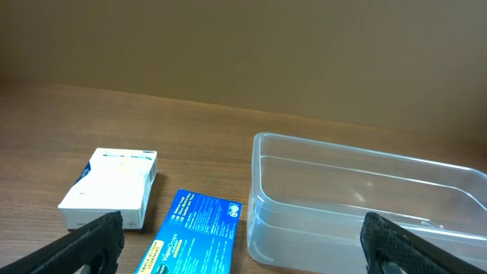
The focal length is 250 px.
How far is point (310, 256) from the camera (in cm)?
24.6
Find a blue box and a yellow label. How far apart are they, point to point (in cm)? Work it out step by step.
Blue box: pixel (192, 246), depth ≈ 23.7 cm
Yellow label: pixel (154, 250), depth ≈ 22.7 cm
Difference across the image ≈ 3.2 cm
Depth difference = 23.7 - 22.7 = 1.0 cm
Total distance = sqrt(difference across the image^2 + depth difference^2) = sqrt(3.2^2 + 1.0^2) = 3.4 cm
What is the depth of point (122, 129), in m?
0.448
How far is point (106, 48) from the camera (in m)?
0.534
